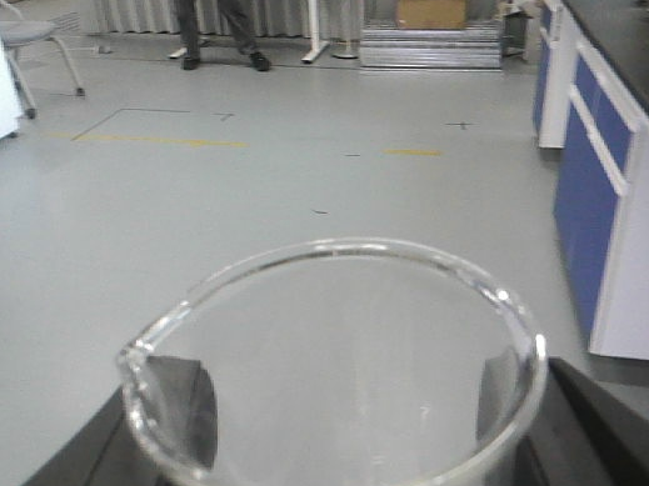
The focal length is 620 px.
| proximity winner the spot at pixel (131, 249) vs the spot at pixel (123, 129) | The spot at pixel (131, 249) |
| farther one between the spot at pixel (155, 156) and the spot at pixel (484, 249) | The spot at pixel (155, 156) |
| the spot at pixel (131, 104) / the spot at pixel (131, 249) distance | 182 cm |
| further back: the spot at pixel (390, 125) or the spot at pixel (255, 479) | The spot at pixel (390, 125) |
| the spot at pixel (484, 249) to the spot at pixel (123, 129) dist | 213 cm |
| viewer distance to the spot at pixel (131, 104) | 376 cm |
